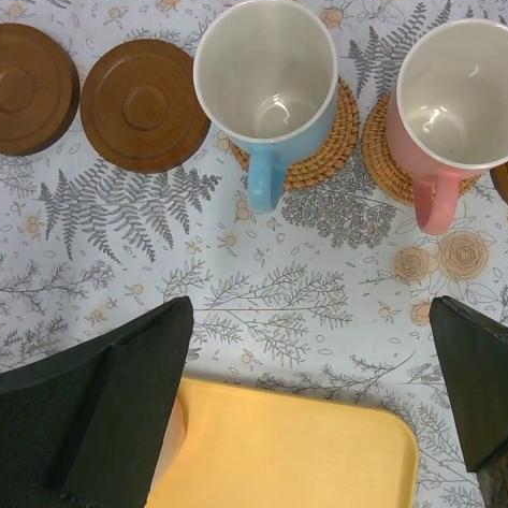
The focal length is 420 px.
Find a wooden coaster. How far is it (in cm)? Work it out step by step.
Pixel: (22, 77)
Edges: (22, 25), (22, 155)
Span in pixels = 155 - 25 = 130 px
Real span: about 10.9 cm
Depth = focal length * real span / span in pixels = 420 * 10.9 / 130 = 35.2 cm
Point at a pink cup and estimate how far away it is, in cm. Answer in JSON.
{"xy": [467, 105], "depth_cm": 30.2}
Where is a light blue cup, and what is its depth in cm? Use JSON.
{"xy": [264, 73], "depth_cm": 30.3}
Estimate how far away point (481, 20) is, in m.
0.223
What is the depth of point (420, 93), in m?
0.301
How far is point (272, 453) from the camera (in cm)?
33.4
